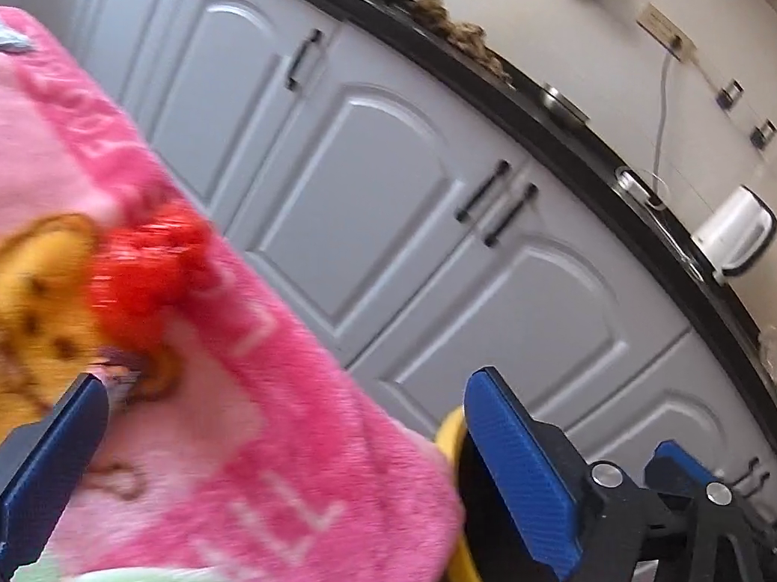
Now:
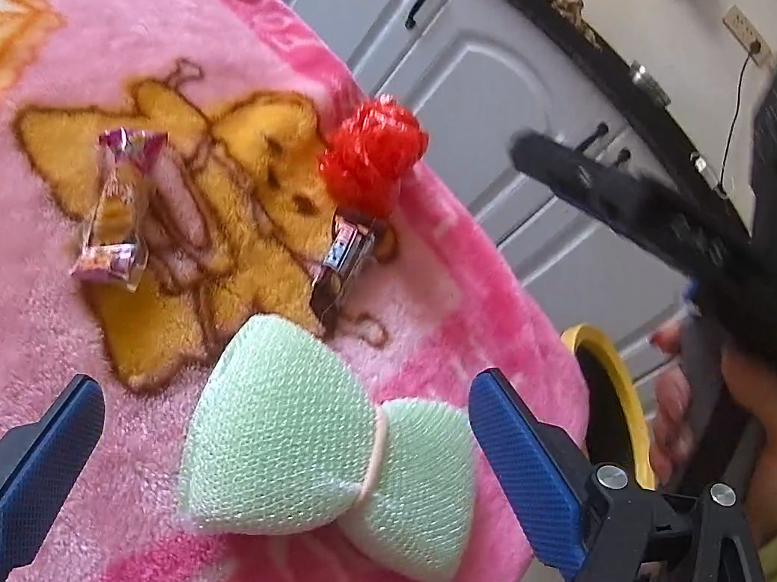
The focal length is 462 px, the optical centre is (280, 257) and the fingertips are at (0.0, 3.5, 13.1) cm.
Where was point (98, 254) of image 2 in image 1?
out of view
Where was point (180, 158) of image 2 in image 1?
out of view
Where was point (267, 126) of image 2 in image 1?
[34, 264]
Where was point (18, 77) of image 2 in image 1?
out of view
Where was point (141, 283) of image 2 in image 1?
out of view
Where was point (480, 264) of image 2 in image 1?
[297, 377]
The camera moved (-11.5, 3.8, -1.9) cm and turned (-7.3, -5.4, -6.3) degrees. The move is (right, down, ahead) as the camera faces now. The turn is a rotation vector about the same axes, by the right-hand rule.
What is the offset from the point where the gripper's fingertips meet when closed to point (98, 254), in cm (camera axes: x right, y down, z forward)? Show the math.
Match in image 1: out of view, so can't triangulate
Estimated depth ≈ 17.6 cm
Right of the camera ≈ -7.3 cm
Down from the camera ≈ -0.1 cm
From the fingertips = (right, down, depth) − fingertips = (-7.3, -0.1, 17.6) − (0.0, 3.5, 13.1) = (-7.3, -3.6, 4.5) cm
Between the fingers? no
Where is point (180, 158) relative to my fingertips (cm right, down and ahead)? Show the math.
Match in image 1: out of view, so can't triangulate
Estimated depth ≈ 24.1 cm
Right of the camera ≈ -5.4 cm
Down from the camera ≈ -5.4 cm
From the fingertips = (right, down, depth) − fingertips = (-5.4, -5.4, 24.1) − (0.0, 3.5, 13.1) = (-5.4, -8.9, 11.0) cm
Between the fingers? no
